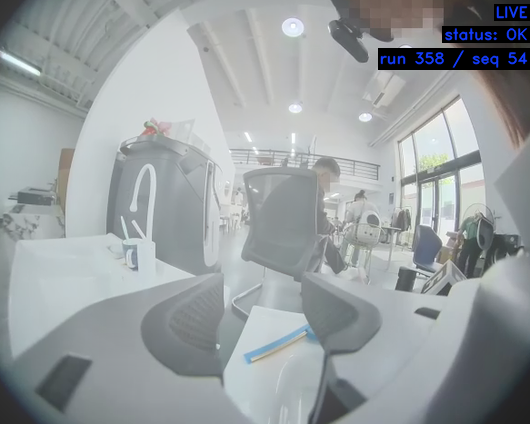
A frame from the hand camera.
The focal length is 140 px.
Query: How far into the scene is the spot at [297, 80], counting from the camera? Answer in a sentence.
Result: The camera depth at the spot at [297, 80] is 442 cm.
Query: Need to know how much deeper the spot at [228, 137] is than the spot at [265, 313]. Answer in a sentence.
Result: In this image, the spot at [228, 137] is behind the spot at [265, 313] by roughly 630 cm.
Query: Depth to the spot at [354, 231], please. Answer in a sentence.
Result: From the lens, the spot at [354, 231] is about 165 cm away.
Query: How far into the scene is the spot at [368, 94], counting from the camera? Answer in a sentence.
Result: In camera coordinates, the spot at [368, 94] has a depth of 340 cm.
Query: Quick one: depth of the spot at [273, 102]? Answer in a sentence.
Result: The spot at [273, 102] lies at roughly 589 cm from the camera.
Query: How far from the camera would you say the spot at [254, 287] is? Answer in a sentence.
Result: The spot at [254, 287] appears at a camera distance of 122 cm.
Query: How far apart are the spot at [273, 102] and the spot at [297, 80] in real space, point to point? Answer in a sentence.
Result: The distance separating the spot at [273, 102] and the spot at [297, 80] is roughly 177 cm.
